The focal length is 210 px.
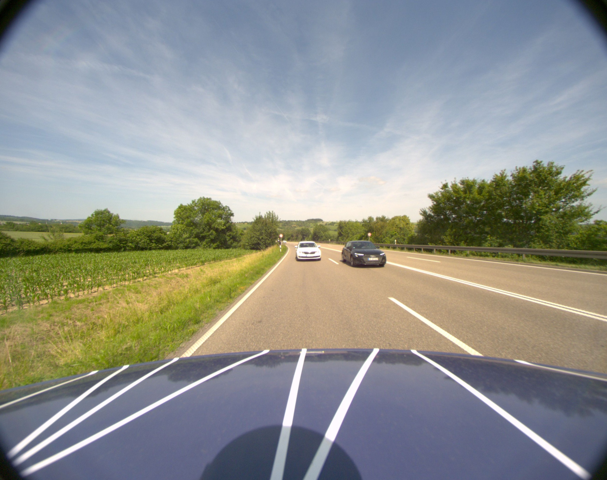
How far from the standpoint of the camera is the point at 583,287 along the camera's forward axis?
681 centimetres

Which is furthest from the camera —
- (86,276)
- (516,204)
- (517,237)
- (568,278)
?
(516,204)

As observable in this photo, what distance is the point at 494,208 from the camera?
718 inches

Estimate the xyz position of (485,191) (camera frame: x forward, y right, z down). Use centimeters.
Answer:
(1922, 1627, -458)

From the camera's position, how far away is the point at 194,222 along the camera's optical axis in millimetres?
43431

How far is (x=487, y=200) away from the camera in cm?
1865

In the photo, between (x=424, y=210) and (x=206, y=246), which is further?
(x=206, y=246)

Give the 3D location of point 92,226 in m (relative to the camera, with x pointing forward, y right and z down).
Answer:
(28.31, -28.24, -2.04)

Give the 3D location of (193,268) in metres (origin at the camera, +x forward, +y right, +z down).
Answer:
(18.47, -9.66, 2.27)

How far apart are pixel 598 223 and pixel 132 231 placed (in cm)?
4686

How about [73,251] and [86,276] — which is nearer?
[86,276]

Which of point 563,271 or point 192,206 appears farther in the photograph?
point 192,206

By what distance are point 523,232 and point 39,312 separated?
26274mm

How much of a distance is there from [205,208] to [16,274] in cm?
3603

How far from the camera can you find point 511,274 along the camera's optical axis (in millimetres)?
9415

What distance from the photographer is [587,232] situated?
12.9 m

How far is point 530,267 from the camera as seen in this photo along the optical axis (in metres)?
11.1

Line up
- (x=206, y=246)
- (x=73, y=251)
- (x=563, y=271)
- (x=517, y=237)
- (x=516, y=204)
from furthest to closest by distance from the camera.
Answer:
(x=206, y=246), (x=73, y=251), (x=516, y=204), (x=517, y=237), (x=563, y=271)

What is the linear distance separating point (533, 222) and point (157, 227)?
4640cm

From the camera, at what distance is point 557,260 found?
12.5 m

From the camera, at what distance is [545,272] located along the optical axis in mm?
9550

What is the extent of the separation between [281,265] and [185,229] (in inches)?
1393

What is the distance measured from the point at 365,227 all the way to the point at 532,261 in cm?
3452
